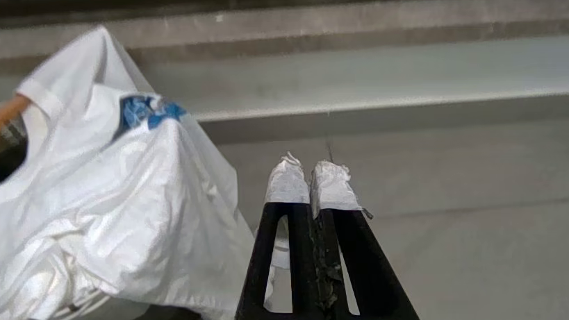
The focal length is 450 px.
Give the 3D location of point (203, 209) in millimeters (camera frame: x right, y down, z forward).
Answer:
(-95, 58, 528)

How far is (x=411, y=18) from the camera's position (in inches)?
34.94

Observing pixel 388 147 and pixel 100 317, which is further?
pixel 388 147

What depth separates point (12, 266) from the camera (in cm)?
45.2

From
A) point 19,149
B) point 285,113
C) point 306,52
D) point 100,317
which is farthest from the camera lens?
point 285,113

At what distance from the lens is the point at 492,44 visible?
0.958 m

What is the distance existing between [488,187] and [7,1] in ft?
3.372

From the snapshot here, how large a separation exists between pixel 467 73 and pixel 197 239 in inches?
29.34

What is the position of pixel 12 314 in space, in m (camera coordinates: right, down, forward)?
(-0.276, 0.157, 0.435)

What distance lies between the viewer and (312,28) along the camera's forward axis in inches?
34.41

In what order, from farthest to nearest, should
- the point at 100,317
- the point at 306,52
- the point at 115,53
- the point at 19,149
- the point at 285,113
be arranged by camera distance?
1. the point at 285,113
2. the point at 306,52
3. the point at 115,53
4. the point at 19,149
5. the point at 100,317

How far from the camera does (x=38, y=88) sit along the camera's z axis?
2.096 ft

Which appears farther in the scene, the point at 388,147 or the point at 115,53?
the point at 388,147

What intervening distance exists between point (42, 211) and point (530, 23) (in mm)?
902

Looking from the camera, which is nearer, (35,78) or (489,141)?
(35,78)

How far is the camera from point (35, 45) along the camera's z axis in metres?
0.853

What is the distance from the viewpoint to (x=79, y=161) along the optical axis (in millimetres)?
564

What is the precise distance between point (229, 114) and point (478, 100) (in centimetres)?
56.3

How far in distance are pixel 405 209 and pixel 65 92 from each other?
0.662m

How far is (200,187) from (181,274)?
4.22 inches

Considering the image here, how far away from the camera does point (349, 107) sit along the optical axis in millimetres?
1022

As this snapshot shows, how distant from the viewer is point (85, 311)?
1.428 feet

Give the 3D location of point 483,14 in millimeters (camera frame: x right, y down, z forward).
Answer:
(384, -280, 893)
